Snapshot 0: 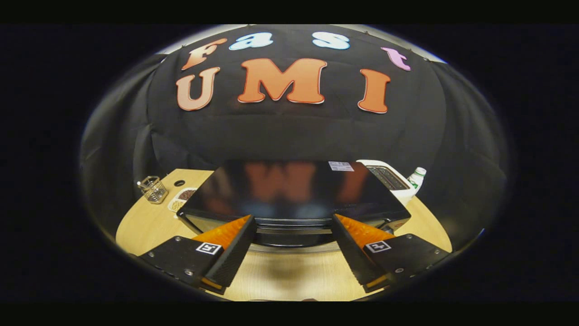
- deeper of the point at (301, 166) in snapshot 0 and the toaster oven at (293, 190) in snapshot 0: point at (301, 166) in snapshot 0
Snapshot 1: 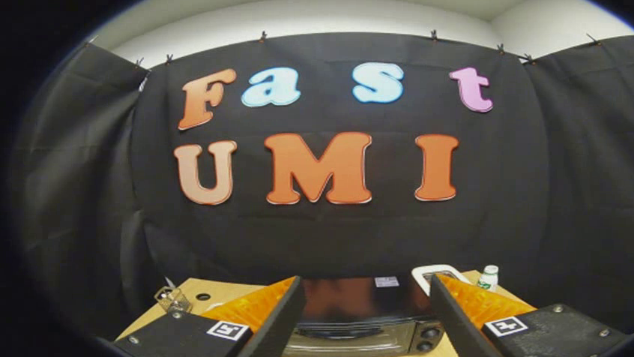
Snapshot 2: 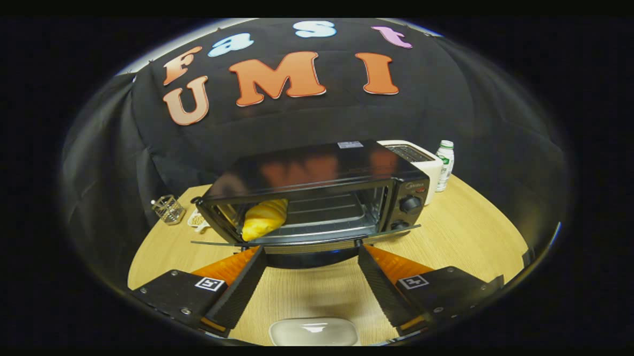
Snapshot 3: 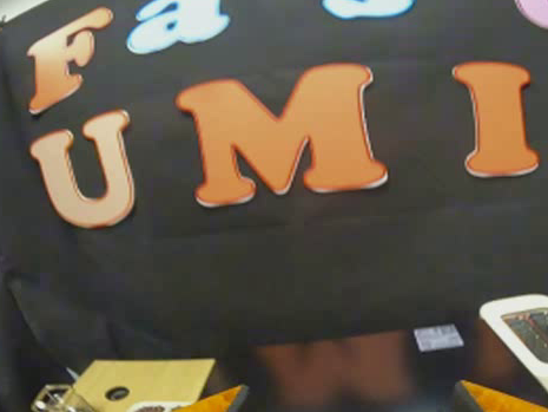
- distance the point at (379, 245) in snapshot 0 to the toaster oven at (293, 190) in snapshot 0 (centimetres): 18.0
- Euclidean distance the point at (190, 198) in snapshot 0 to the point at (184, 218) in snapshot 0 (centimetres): 4.1
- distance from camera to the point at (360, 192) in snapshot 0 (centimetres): 24.6
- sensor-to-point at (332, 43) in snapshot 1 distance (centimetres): 103.0
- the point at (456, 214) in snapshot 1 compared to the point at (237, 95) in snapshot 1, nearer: point at (456, 214) in snapshot 1
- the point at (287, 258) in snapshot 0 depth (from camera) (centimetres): 28.1
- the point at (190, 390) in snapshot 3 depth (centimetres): 70.3
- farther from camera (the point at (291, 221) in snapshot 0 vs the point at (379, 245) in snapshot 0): point at (291, 221) in snapshot 0
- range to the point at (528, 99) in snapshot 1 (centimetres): 88.3
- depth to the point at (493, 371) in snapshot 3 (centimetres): 32.3
